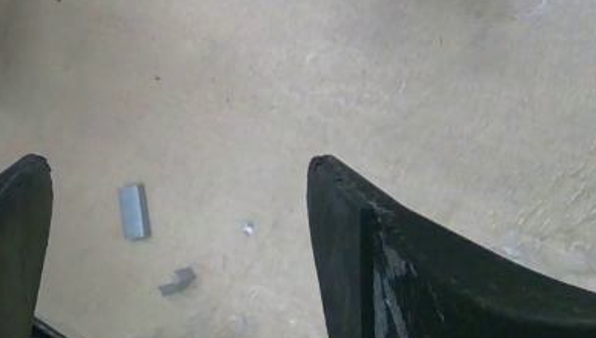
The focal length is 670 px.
<question>Is the spot at pixel (x=433, y=85) located more distant from the camera compared to the spot at pixel (x=189, y=132)? Write 1 for yes and 0 for no.</question>
<answer>0</answer>
<question>What is the depth separation between the spot at pixel (x=586, y=182) and the spot at pixel (x=89, y=284), the farther of the two (centimeters)?</question>
<answer>8.9 cm</answer>
<question>Depth estimate for the spot at pixel (x=220, y=284), please. (in centimeters)</question>
<answer>32.0 cm</answer>
<question>Tell me the distance from the camera to the spot at pixel (x=99, y=226). (in centimeters)</question>
<answer>34.9 cm</answer>
<question>What's the distance from my viewpoint to the spot at pixel (x=539, y=99) (centimeters)?</question>
<answer>26.7 cm</answer>
